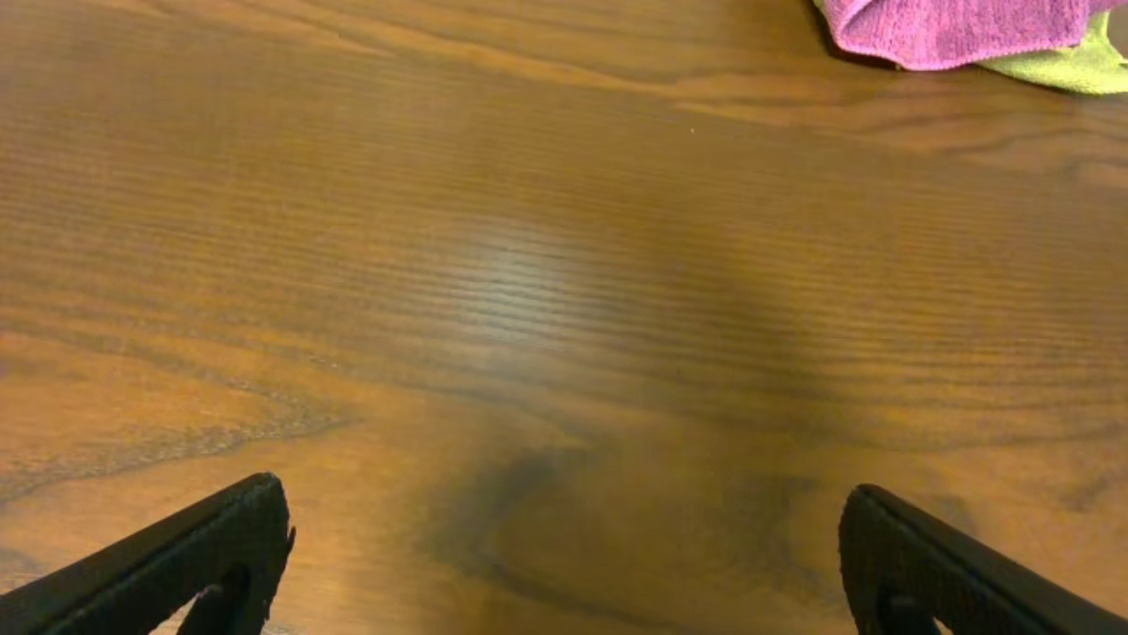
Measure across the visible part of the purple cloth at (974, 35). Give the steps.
True size ≈ 13.0 cm
Endpoints: (834, 35), (1083, 35)
Apparent size = 1083 - 834 = 249 px
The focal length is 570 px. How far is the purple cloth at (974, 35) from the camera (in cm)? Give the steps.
Depth = focal length × true size / apparent size = 570 × 13.0 / 249 = 29.8 cm
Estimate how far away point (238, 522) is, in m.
0.08
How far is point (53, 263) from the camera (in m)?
0.20
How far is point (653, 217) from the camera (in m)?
0.25
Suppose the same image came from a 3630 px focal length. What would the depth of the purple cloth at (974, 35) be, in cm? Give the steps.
Depth = focal length × true size / apparent size = 3630 × 13.0 / 249 = 189.5 cm
